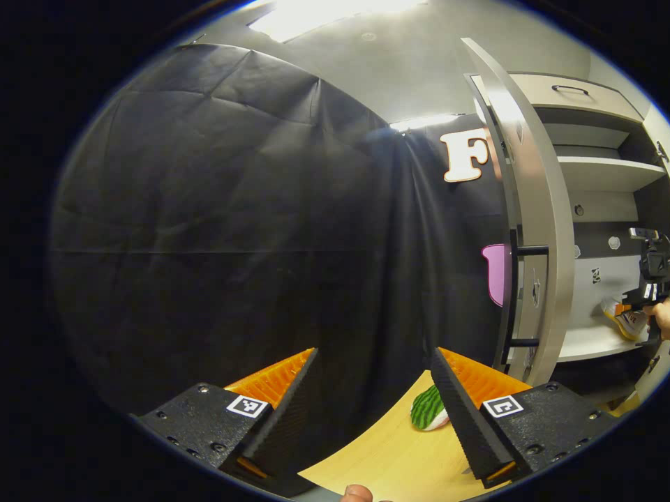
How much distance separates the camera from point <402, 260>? 0.962 m
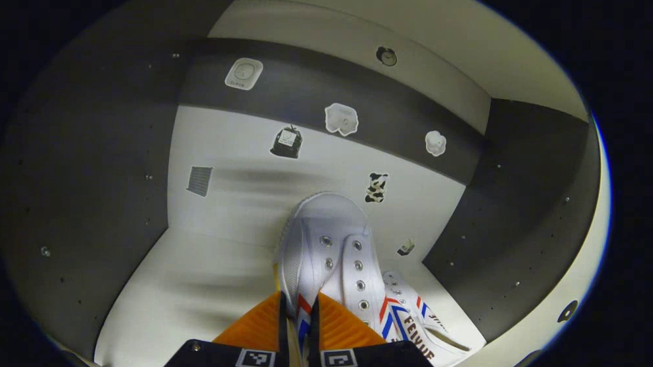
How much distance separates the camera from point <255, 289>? 0.218 m
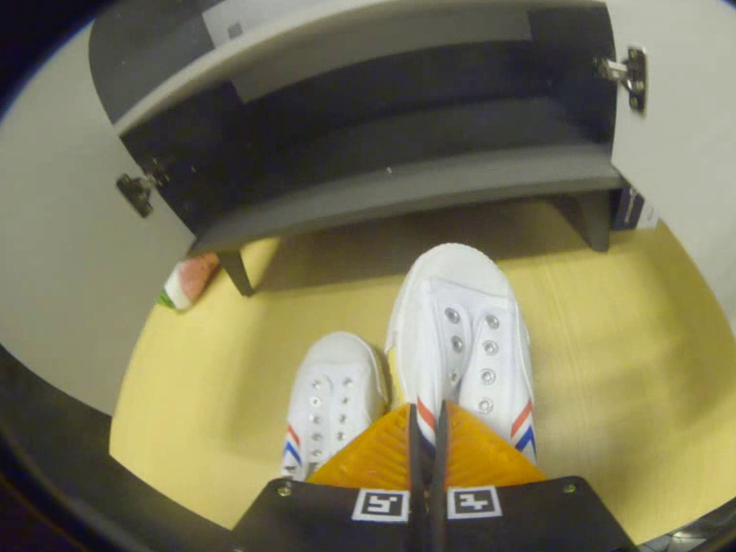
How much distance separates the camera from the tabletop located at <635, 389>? 0.174 m
